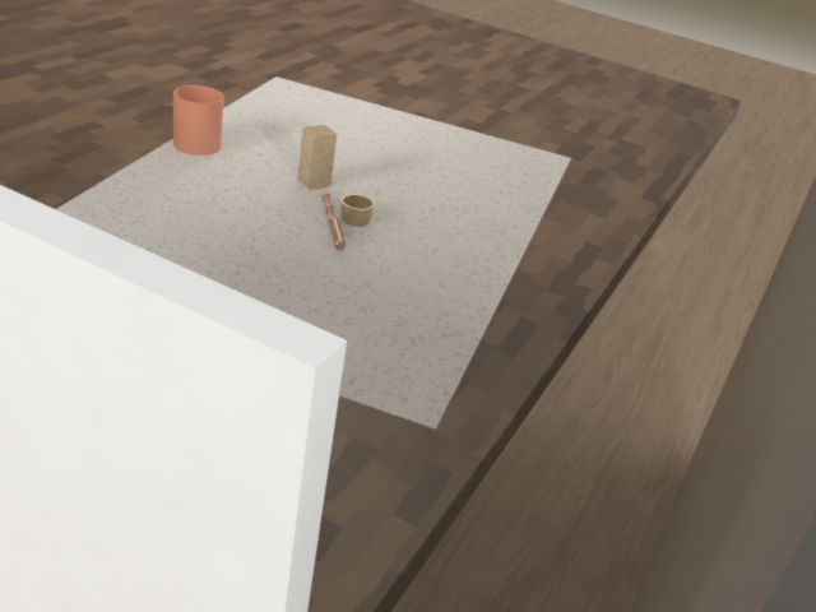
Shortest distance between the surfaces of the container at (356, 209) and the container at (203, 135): 190 mm
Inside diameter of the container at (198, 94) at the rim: 50 mm
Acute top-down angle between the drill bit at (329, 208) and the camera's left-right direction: 78 degrees
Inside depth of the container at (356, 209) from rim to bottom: 19 mm
